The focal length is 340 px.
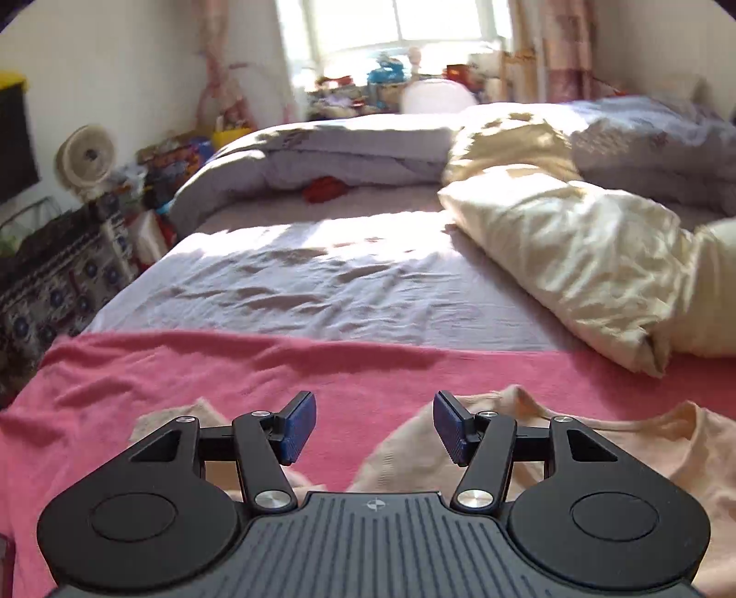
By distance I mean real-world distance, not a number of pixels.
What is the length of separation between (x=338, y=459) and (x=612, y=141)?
32.99 inches

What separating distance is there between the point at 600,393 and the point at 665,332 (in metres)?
0.088

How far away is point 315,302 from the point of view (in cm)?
41.1

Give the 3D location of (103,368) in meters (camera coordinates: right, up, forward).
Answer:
(-0.345, -0.064, 0.330)

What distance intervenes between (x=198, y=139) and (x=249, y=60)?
2.427 ft

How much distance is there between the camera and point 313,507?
0.052 meters

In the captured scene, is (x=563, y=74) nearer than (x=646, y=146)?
No

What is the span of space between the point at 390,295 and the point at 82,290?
133.8 cm

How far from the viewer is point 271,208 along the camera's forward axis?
2.456 feet

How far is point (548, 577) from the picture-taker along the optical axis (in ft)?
0.110

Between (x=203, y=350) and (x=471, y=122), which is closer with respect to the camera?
(x=203, y=350)

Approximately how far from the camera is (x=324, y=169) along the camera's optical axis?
29.74 inches

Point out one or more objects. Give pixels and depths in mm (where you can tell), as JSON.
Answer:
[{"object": "cream pillow", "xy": [575, 258], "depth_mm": 324}, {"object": "shirt", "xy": [621, 442]}, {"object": "grey sheet", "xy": [322, 285], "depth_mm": 436}, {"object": "fan", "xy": [85, 154]}]

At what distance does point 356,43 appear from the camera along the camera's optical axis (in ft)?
7.056

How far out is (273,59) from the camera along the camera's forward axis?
1.686 m

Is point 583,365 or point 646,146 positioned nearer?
point 583,365

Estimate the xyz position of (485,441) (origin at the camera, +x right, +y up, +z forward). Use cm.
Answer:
(2.8, -3.2, 8.2)

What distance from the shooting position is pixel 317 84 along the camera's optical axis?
227.7 centimetres
